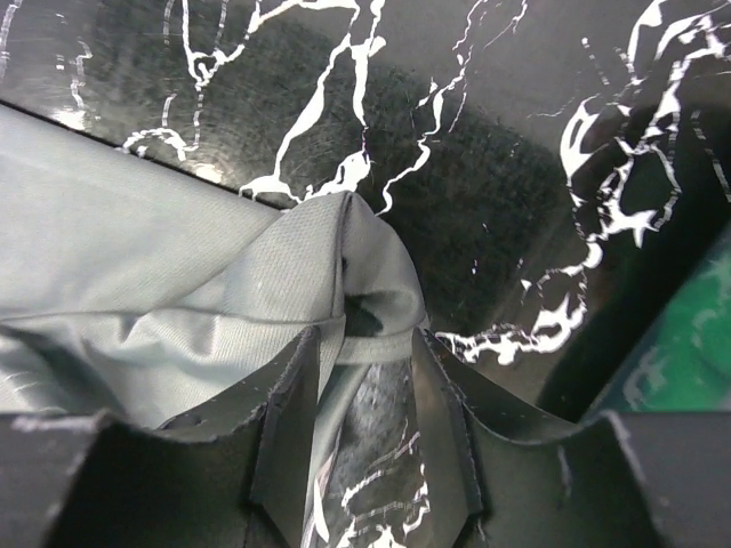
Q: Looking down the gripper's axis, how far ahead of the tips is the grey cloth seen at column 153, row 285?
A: Roughly 4.5 centimeters.
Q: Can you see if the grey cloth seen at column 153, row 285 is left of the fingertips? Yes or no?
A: Yes.
